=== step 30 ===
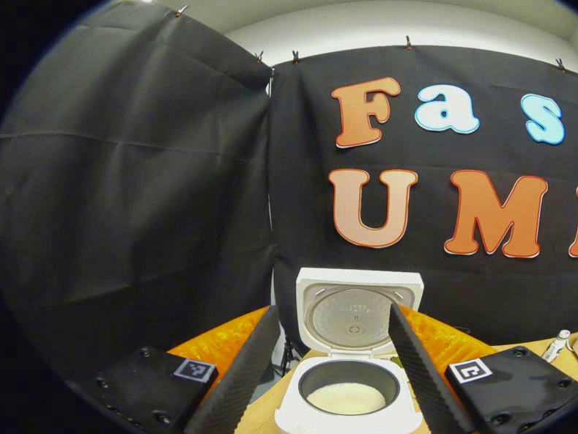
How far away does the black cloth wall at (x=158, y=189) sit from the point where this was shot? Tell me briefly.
Around 58.1 cm.
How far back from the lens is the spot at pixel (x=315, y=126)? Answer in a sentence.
The depth is 90.7 cm.
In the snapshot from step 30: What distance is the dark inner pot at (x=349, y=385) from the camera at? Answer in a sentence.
I'd estimate 42.5 cm.
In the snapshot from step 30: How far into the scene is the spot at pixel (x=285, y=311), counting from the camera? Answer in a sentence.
Its depth is about 105.1 cm.
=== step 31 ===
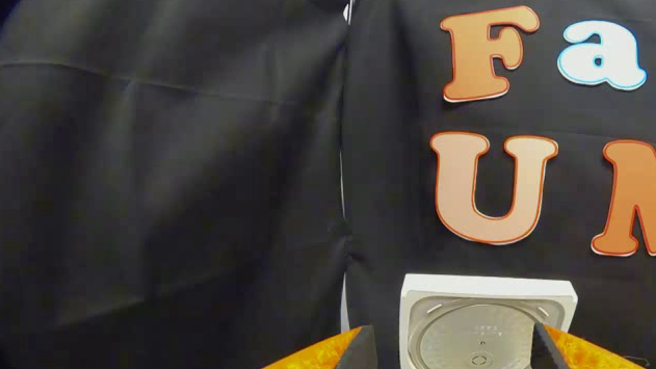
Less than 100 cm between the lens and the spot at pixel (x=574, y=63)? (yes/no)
yes
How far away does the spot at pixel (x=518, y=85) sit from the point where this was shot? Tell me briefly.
Maybe 68.6 cm.
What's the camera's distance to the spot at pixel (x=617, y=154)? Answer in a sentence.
It's 52.3 cm away.
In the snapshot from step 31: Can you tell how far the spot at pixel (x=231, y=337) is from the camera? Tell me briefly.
Somewhere near 66.9 cm.
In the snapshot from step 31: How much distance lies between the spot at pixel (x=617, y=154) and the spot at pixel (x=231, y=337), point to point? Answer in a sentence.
It's about 100.2 cm.
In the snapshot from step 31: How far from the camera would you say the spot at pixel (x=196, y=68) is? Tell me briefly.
59.8 cm or so.
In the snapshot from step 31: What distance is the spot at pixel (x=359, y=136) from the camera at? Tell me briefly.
About 97.6 cm from the camera.
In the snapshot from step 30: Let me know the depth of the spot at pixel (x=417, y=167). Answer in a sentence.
The depth is 66.6 cm.
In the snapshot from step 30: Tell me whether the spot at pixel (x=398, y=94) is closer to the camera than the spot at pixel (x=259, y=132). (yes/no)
yes
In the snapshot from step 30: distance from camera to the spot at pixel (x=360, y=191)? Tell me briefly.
About 79.5 cm.
